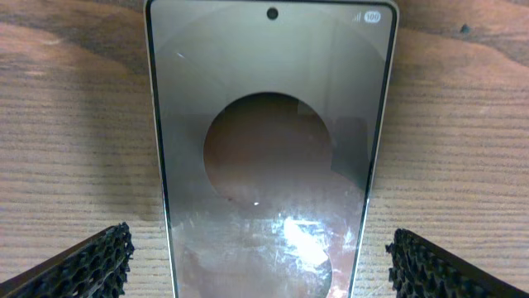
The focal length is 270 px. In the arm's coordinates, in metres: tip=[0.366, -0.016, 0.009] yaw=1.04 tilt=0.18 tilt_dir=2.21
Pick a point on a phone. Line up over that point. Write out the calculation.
Phone: pixel (270, 69)
Where the gripper would land: (262, 227)
Gap right in the picture ≈ 0.002 m
Gap up in the picture ≈ 0.059 m
Picture right, in the arm's axes = (cos(yaw), sin(yaw)) = (cos(1.04), sin(1.04)) = (0.506, 0.862)
Picture up, in the arm's axes = (-sin(yaw), cos(yaw)) = (-0.862, 0.506)
Move = gap right × picture right + gap up × picture up = 0.002 × (0.506, 0.862) + 0.059 × (-0.862, 0.506) = (-0.050, 0.032) m
Goal = tip + move = (0.366, -0.016) + (-0.050, 0.032) = (0.316, 0.016) m
Length of the move = √((-0.050)² + 0.032²) = 0.059 m
Lined up before moving (within 0.02 m)? 0.059 ≥ 0.02, so no
